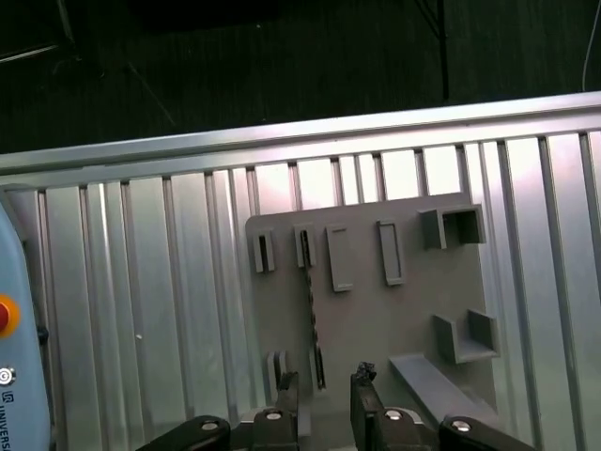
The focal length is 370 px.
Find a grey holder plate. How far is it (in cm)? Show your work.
Pixel: (380, 287)
Opposite edges: (258, 336), (482, 310)
Apparent span = √((482 - 258)² + (336 - 310)²) = 226 px
Actual span ≈ 20.5 cm
Distance = focal length × actual span / apparent span = 370 × 20.5 / 226 = 33.6 cm
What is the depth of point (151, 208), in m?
0.345
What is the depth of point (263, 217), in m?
0.339
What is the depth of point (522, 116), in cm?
35.0
